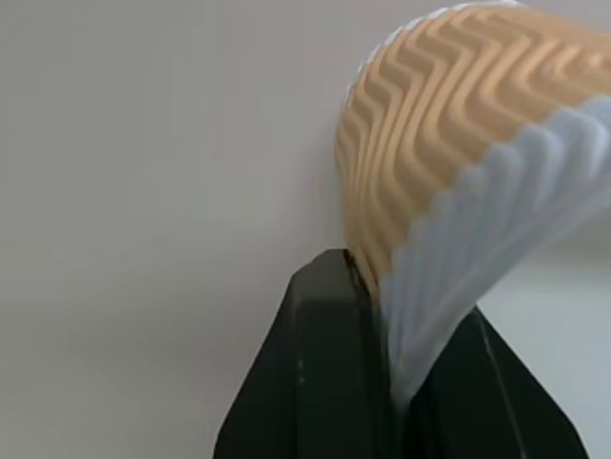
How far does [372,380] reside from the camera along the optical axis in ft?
0.220

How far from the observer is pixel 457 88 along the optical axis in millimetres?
90

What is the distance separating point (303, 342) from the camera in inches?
2.70

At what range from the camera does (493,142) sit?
75 mm

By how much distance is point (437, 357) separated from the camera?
0.227 ft

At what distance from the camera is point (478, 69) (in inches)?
3.60

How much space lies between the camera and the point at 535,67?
0.087m

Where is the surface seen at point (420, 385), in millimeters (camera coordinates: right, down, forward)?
(10, 14, 68)

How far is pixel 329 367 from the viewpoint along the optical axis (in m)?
0.067

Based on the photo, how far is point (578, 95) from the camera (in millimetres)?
76

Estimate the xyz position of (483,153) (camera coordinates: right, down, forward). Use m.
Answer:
(0.018, -0.008, 0.075)

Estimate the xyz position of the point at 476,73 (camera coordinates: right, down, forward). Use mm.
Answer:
(21, -20, 91)
